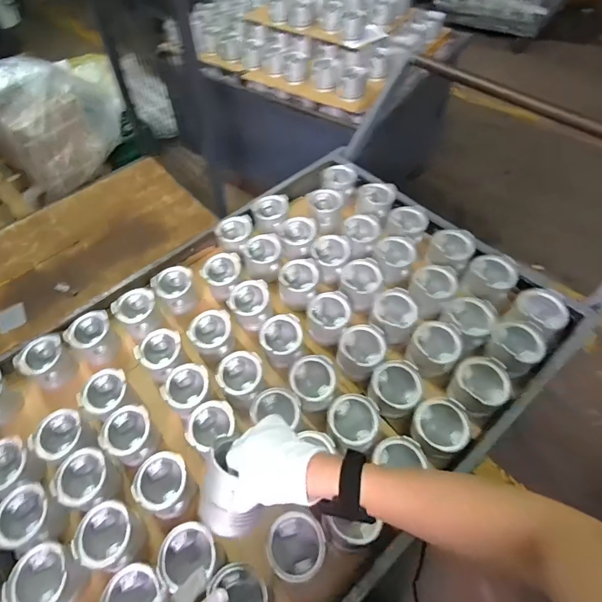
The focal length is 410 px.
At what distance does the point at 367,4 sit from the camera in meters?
1.362

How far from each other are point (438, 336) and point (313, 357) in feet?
0.796

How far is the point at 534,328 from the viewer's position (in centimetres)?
81.8

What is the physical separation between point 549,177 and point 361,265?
1454 mm

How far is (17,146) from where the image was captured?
165.1cm

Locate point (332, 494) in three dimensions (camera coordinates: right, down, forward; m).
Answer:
(0.028, 0.194, 0.458)

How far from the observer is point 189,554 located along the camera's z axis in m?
0.672

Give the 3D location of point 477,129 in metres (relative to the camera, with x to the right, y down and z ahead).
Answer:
(0.850, -0.846, 2.016)

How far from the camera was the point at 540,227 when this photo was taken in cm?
206.5

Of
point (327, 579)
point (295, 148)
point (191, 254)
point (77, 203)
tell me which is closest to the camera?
point (327, 579)

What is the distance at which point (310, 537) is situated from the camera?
682 mm

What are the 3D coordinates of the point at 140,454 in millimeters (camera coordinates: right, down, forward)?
(-289, 266, 740)

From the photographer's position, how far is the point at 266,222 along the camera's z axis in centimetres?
99.7

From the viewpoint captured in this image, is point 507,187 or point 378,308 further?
point 507,187

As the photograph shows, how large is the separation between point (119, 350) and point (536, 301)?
0.869 meters

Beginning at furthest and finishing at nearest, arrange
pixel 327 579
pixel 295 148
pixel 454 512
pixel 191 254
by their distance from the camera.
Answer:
1. pixel 295 148
2. pixel 191 254
3. pixel 327 579
4. pixel 454 512

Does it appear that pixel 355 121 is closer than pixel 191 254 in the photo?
No

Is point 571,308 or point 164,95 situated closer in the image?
point 571,308

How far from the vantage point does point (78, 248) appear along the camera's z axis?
1.587 m

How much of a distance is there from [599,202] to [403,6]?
1.100 metres

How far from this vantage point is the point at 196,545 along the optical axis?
0.681 metres

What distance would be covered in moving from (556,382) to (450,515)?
1266 mm

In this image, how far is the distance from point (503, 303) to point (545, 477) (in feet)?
2.471
